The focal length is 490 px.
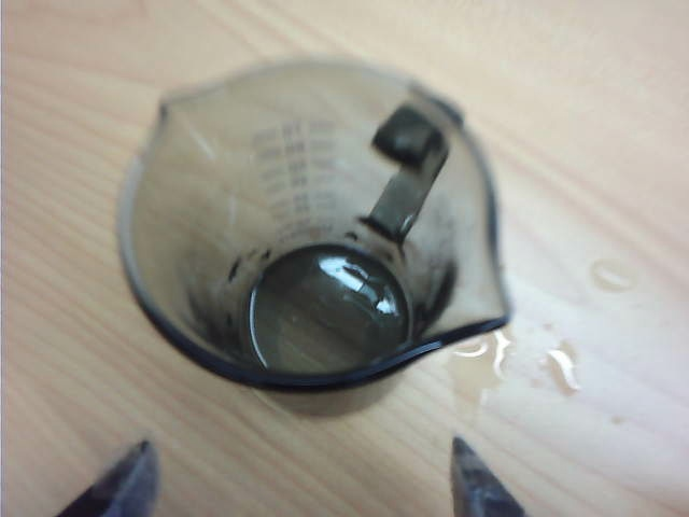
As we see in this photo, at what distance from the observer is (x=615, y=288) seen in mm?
139

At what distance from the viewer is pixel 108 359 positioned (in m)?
0.129

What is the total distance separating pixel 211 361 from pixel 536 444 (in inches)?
3.59

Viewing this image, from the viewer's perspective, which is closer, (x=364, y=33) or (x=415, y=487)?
(x=415, y=487)

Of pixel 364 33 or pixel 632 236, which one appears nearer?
pixel 632 236

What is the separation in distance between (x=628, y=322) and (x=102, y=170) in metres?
0.160

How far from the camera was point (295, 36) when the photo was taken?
6.89 inches

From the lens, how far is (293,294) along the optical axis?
136 mm

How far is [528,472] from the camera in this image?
120 mm

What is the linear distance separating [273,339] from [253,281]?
0.017 meters

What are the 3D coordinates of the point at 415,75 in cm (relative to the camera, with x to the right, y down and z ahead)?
(2.2, -6.2, 16.8)

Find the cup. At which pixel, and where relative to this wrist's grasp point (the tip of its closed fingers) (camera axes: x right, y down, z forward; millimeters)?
(313, 238), offset (-2, -42, 45)

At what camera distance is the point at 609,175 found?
15.3 cm

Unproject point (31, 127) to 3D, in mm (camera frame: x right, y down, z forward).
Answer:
(-103, -42, 158)

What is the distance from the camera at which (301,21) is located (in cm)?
17.8

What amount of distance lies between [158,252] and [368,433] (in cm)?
7.1

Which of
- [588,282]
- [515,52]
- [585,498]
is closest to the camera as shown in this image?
[585,498]

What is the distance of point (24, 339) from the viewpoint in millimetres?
131
